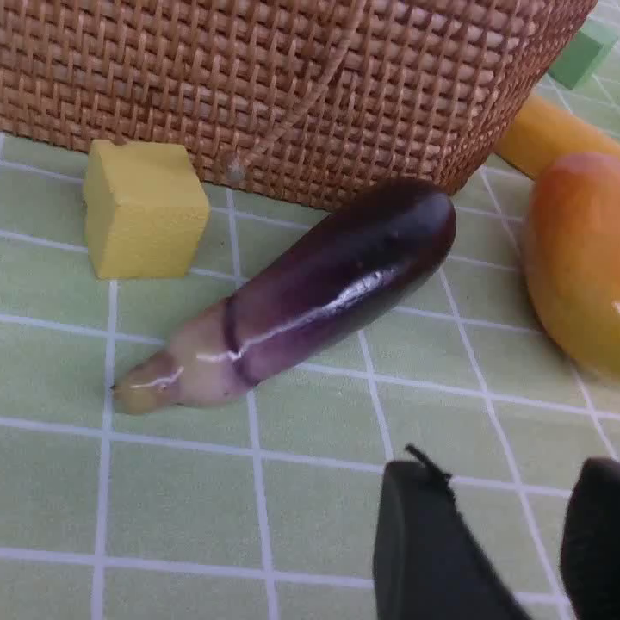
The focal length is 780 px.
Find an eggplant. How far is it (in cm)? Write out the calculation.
Location: (327, 284)
Opposite edges: (262, 270), (320, 351)
Size in pixels = √((320 - 262)² + (351 - 270)²) = 100 px
True size ≈ 3.3 cm
Depth = focal length × true size / size in pixels = 780 × 3.3 / 100 = 25.7 cm
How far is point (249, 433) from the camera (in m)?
0.252
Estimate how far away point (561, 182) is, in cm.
33.2
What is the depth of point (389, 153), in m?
0.314
